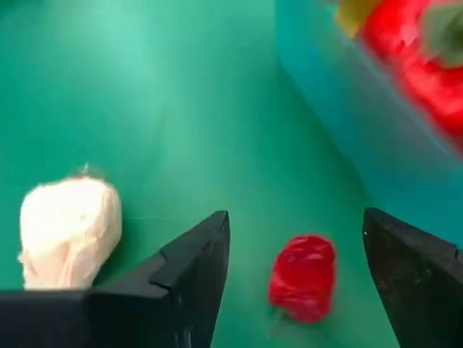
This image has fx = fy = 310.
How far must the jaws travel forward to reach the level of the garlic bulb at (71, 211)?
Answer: 1.9 centimeters
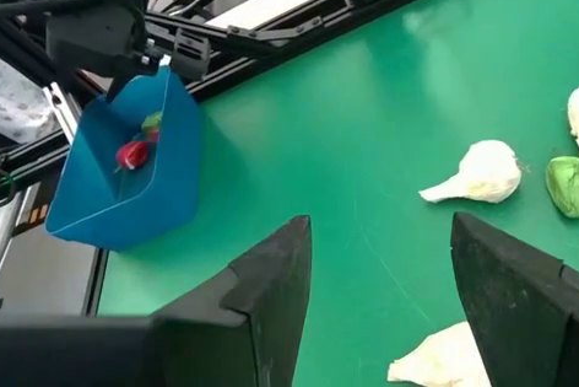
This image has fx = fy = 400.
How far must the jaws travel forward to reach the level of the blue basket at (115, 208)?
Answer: 21.3 centimeters
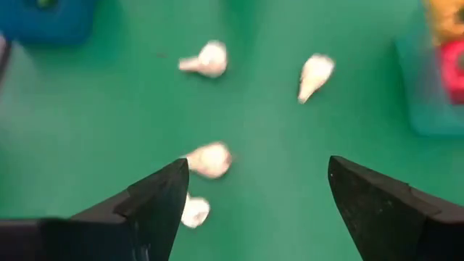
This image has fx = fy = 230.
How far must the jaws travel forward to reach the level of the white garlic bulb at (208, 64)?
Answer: 24.3 centimeters
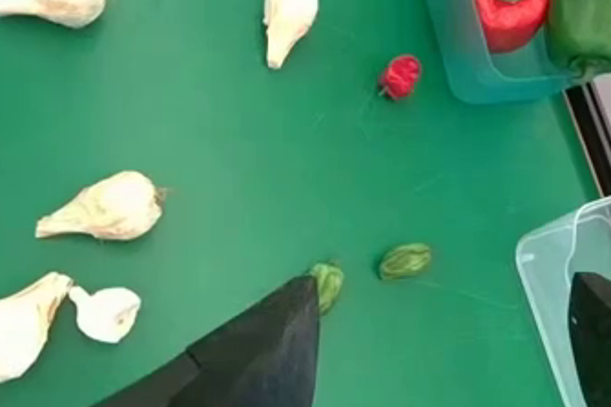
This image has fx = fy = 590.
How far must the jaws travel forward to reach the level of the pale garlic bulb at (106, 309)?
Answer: 19.7 centimeters
